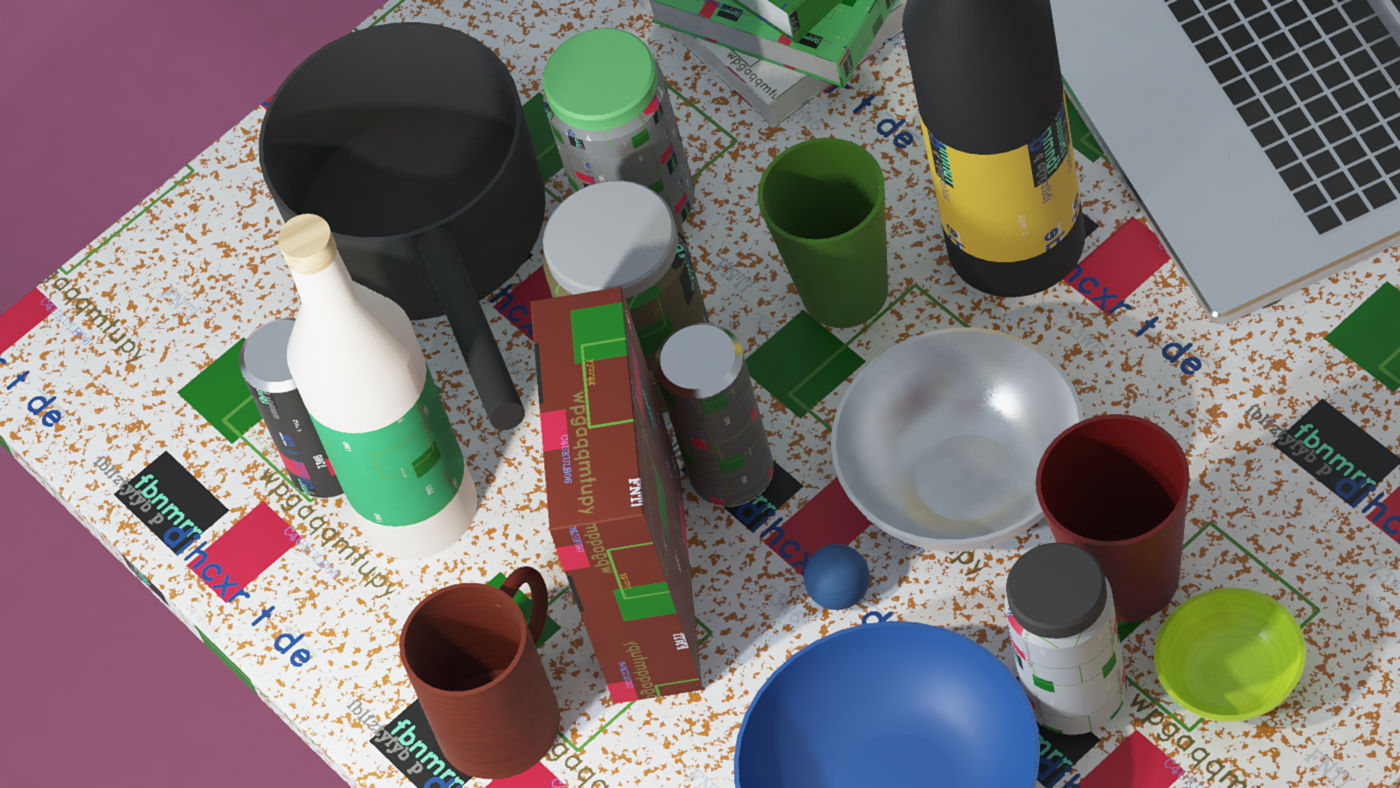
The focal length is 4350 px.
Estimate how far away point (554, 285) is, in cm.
262.6
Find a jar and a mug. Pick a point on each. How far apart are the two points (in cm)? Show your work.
Jar: pixel (616, 117), depth: about 266.9 cm
Mug: pixel (483, 675), depth: about 263.1 cm
Difference in the image plane: about 34.9 cm
Depth difference = 266.9 - 263.1 = 3.8 cm
Distance = sqrt(difference in the image plane^2 + depth difference^2) = sqrt(34.9^2 + 3.8^2) = 35.1 cm
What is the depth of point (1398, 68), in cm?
275.0
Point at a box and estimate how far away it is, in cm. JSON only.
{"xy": [615, 495], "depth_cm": 244.2}
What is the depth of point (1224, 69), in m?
2.77
